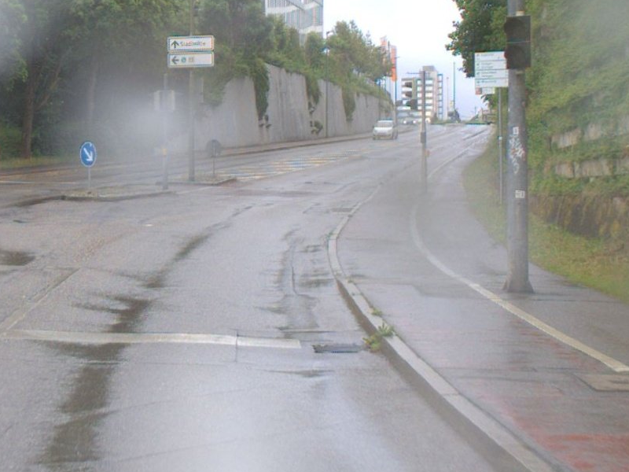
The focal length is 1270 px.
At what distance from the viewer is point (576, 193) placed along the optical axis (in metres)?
22.1

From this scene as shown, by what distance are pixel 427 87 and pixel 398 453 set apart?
30704 millimetres

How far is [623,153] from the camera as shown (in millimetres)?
19176

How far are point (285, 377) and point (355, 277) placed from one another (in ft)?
24.5

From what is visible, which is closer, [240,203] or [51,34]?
[240,203]

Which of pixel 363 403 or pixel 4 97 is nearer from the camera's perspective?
pixel 363 403

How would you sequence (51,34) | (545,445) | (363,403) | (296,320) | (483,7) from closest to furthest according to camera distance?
(545,445) < (363,403) < (296,320) < (51,34) < (483,7)

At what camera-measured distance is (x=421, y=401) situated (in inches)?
333

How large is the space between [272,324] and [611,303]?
361 cm

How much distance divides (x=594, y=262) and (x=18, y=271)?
7.59m

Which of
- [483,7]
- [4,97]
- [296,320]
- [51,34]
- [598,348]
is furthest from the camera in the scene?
[483,7]

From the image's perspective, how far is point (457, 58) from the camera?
224 feet

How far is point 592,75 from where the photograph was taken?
23542 mm

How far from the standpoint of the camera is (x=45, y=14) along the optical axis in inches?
1941

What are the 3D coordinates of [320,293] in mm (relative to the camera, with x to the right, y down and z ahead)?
(56, 629, 14705)

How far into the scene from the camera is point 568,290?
14297mm

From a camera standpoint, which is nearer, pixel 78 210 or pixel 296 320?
pixel 296 320

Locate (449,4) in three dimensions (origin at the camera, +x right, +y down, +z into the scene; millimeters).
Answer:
(7207, -11944, 69330)

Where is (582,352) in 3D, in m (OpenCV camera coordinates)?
(1.97, 0.82, 9.83)

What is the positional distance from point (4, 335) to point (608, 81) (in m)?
12.6

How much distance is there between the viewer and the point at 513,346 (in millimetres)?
10062

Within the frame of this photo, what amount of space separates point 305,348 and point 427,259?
8.04 meters

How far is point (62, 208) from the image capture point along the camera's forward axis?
3087 cm
